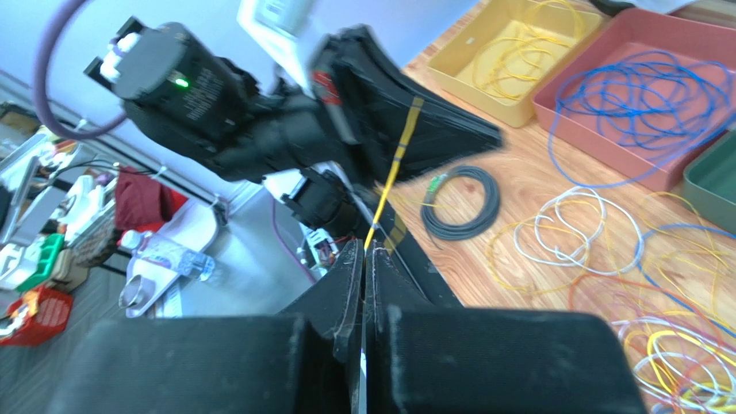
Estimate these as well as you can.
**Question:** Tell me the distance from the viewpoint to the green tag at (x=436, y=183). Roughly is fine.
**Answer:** Approximately 60 cm.

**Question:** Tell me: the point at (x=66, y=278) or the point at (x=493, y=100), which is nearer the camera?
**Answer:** The point at (x=493, y=100).

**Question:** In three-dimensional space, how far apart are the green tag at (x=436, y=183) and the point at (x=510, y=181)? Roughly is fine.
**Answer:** Approximately 11 cm.

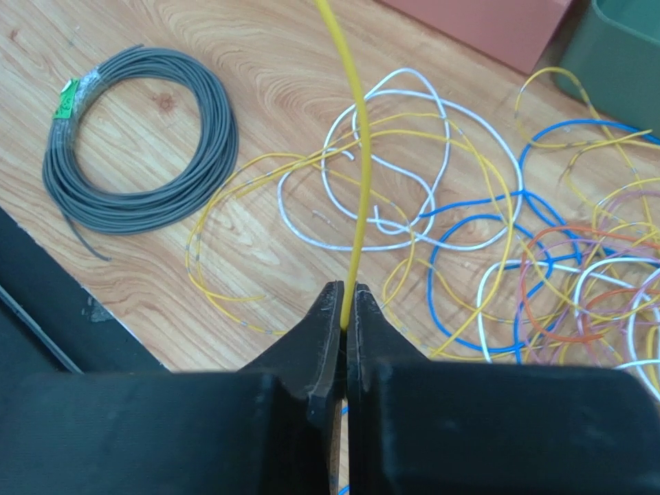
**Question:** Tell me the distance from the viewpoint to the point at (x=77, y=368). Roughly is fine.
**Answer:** Approximately 26 cm.

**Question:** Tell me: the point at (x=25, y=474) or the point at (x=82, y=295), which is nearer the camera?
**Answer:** The point at (x=25, y=474).

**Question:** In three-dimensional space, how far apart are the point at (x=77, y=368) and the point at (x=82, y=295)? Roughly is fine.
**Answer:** Approximately 4 cm.

